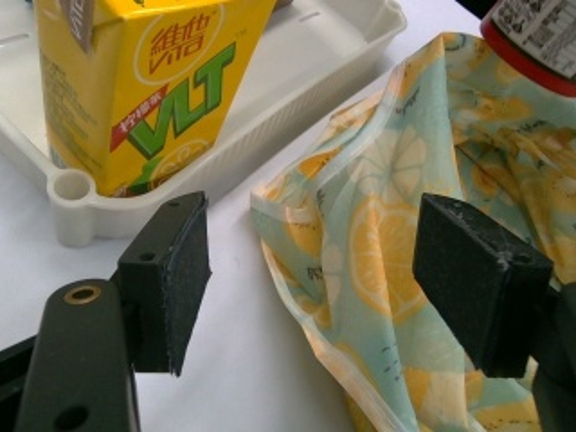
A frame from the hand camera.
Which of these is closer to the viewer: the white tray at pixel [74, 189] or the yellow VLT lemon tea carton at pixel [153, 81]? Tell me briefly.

The yellow VLT lemon tea carton is closer.

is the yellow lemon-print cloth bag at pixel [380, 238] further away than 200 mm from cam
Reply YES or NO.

NO

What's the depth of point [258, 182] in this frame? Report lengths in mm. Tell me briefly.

Somewhere near 230 mm.

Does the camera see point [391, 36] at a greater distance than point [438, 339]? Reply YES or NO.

YES

